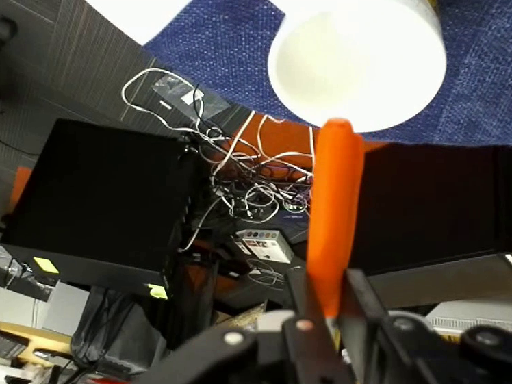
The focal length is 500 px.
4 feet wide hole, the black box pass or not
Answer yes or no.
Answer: Yes
